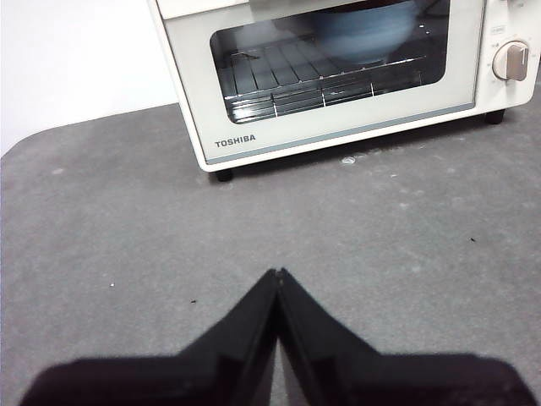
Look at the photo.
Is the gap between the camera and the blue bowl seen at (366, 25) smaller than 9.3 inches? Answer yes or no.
No.
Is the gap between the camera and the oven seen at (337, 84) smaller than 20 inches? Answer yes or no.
Yes.
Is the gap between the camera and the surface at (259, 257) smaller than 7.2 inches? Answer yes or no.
No.
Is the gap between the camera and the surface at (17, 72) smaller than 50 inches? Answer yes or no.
Yes.
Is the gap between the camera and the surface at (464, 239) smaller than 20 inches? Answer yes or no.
Yes.
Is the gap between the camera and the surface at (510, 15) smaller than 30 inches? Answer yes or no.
Yes.
